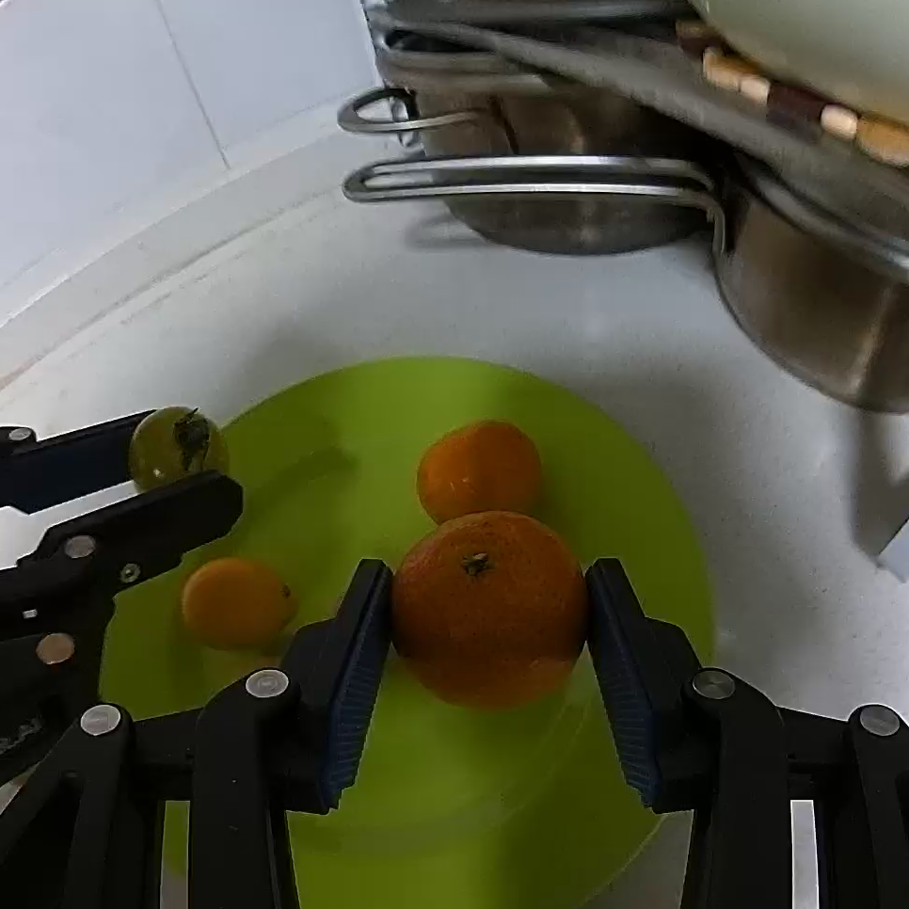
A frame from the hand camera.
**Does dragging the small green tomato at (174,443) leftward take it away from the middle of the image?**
Yes.

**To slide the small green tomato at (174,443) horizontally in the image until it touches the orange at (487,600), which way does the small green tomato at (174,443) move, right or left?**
Right.

